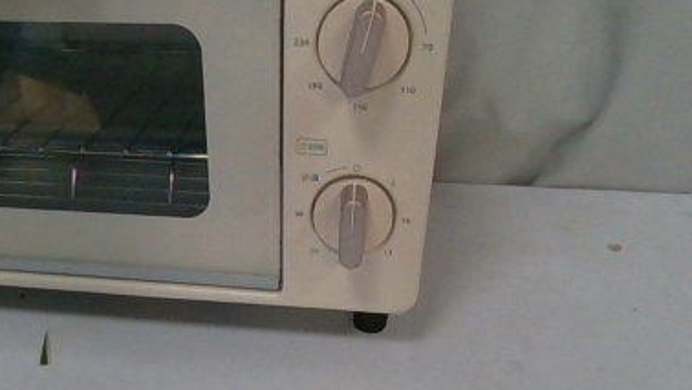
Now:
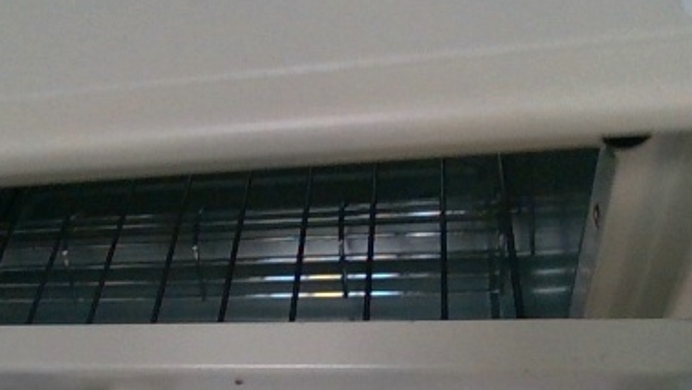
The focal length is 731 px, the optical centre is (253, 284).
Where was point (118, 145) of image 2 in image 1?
out of view
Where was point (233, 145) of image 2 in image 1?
out of view
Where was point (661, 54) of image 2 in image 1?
out of view
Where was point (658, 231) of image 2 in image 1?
out of view
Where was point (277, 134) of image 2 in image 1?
out of view
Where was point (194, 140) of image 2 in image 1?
out of view
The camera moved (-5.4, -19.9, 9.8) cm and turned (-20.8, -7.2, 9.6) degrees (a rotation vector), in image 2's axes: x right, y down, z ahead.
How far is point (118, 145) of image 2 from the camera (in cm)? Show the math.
Match in image 1: out of view, so can't triangulate
Depth by eye ≈ 11.2 cm
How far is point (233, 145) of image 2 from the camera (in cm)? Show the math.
Match in image 1: out of view, so can't triangulate
Depth by eye ≈ 10.9 cm
